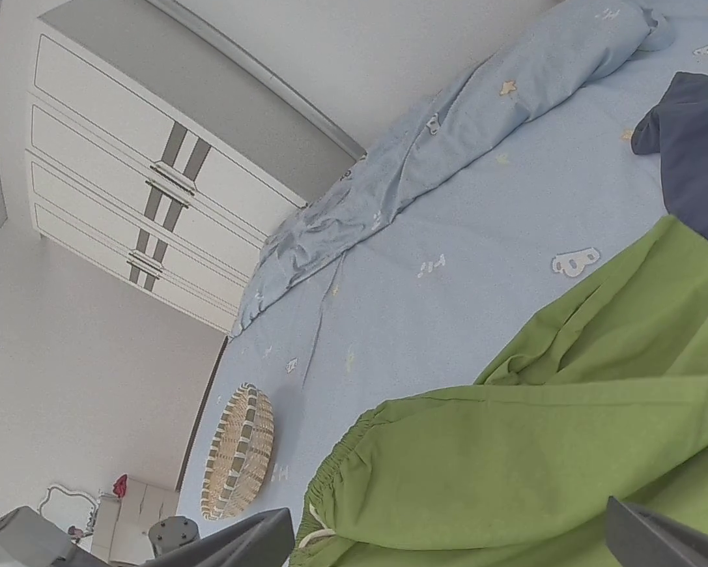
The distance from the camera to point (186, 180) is 151.9 cm.
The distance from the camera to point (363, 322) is 57.1 cm.
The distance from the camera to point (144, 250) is 198.0 cm.
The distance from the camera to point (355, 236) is 79.8 cm.
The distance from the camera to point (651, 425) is 12.1 cm.
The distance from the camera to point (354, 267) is 73.5 cm.
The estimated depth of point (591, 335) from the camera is 22.4 cm.
